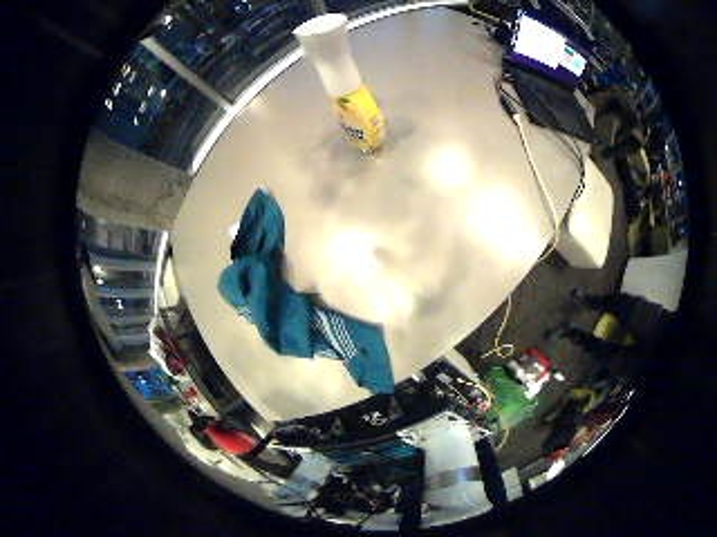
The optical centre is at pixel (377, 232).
Q: From this vantage point, how far off is the spot at pixel (350, 354)? In cm, please.
A: 25
Q: Need depth of the spot at pixel (438, 258) from the camera. In cm, please.
A: 29
Q: Need depth of the spot at pixel (491, 359) from the camera. In cm, please.
A: 80
Q: Compute the norm of the vector from the spot at pixel (350, 354) to the spot at pixel (422, 157). In cm, please.
A: 40
Q: What's the camera depth reading for the spot at pixel (422, 157)? In cm, please.
A: 32
Q: What is the true 3D distance from the spot at pixel (332, 278) to the spot at pixel (491, 359)? In cm, please.
A: 126
Q: Camera distance of the spot at pixel (332, 278)? In cm, please.
A: 31
